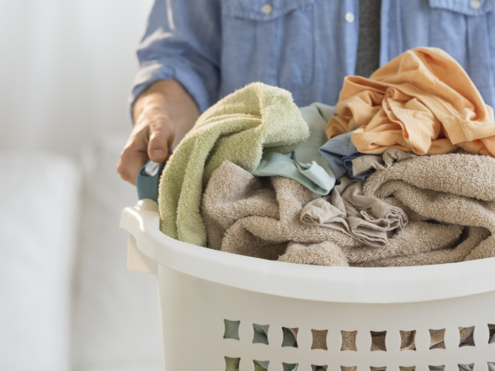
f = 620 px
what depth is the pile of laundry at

75.5 cm.

